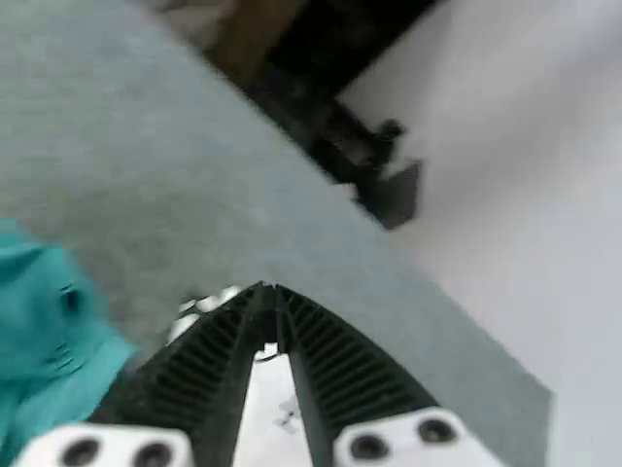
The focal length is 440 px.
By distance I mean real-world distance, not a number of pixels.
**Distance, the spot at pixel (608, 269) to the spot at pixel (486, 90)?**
24.6 inches

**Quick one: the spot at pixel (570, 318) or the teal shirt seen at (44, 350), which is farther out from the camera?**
the spot at pixel (570, 318)

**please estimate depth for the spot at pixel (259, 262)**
15.3 inches

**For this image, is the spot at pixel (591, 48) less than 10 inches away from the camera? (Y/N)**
N

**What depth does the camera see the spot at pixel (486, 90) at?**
42.7 inches

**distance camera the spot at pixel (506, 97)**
39.7 inches

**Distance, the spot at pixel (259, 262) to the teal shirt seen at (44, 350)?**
6.9 inches

